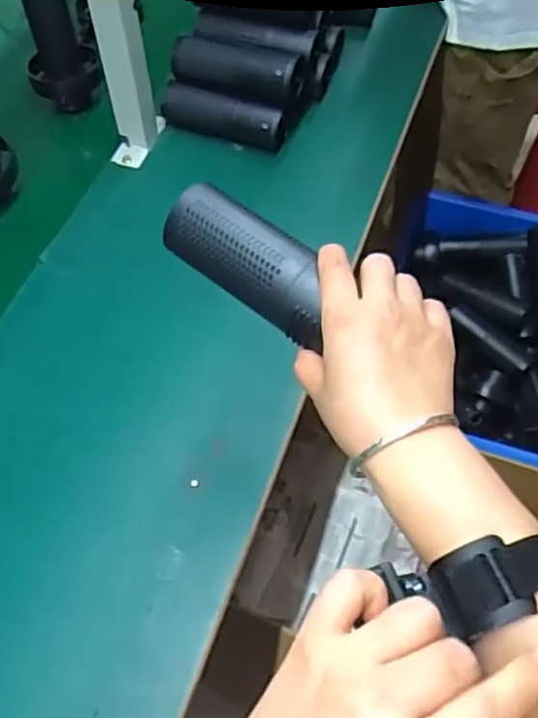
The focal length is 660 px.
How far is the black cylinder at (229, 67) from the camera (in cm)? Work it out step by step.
Endpoints: (171, 56), (303, 85)
Real size ≈ 17.0 cm
Apparent size = √((303 − 171)² + (85 − 56)²) = 135 px
Distance from the camera = focal length × real size ÷ apparent size = 660 × 17.0 ÷ 135 = 83.1 cm
